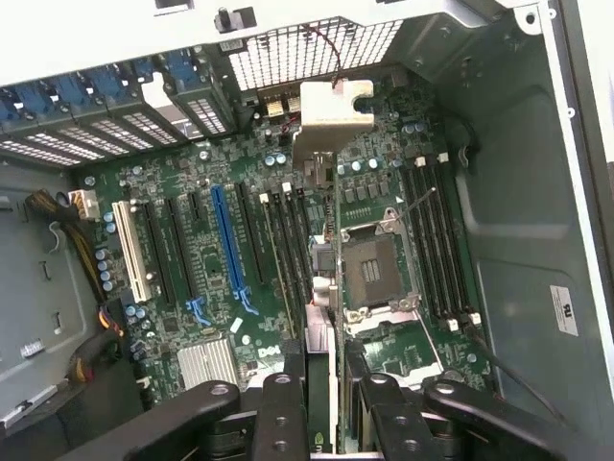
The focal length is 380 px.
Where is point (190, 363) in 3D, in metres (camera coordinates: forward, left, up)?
(0.324, 0.100, -0.111)

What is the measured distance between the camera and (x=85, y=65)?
0.176m

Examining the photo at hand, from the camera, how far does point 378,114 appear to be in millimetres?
333

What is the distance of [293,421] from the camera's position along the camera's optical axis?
3.28 inches

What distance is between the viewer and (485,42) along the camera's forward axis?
0.221m

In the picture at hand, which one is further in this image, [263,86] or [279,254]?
[279,254]

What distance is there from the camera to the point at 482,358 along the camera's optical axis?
13.47 inches

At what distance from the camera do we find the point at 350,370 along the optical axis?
0.394 ft

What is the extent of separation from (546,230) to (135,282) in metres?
0.304

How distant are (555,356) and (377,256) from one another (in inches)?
5.79

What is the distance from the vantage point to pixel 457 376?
1.102ft

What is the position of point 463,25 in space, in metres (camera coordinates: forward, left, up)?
(0.201, -0.085, 0.113)

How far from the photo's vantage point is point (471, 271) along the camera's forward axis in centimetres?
34.1

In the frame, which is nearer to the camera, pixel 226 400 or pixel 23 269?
pixel 226 400

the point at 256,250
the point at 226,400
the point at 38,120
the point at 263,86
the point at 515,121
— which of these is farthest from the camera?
the point at 256,250

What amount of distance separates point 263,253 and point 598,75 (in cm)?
25.1

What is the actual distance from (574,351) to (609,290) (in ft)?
0.189

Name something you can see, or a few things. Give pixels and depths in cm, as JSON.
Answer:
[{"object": "motherboard", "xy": [220, 287], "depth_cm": 32.9}, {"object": "gpu", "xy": [320, 326], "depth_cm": 14.8}, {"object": "CPU socket", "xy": [375, 274], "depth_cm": 33.5}]
